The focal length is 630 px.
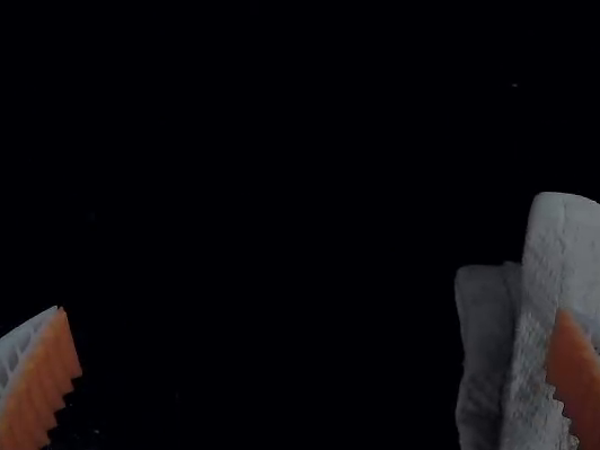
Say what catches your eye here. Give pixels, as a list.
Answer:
- towel (557, 281)

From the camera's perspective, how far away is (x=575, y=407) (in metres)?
0.091

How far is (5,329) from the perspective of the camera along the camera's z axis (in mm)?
198

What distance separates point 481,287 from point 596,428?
0.090 meters

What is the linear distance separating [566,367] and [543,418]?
0.182 ft

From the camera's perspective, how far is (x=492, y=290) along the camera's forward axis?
0.169 meters

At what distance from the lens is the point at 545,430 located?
14.2 centimetres

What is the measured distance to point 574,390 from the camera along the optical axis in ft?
0.301

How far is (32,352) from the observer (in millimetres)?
95

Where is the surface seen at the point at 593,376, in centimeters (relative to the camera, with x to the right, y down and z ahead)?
(4.5, 2.3, 8.4)

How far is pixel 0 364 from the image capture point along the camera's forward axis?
90 mm

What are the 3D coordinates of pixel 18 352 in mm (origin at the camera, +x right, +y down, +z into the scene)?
(-48, 22, 94)

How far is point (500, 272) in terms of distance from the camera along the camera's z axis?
174 mm
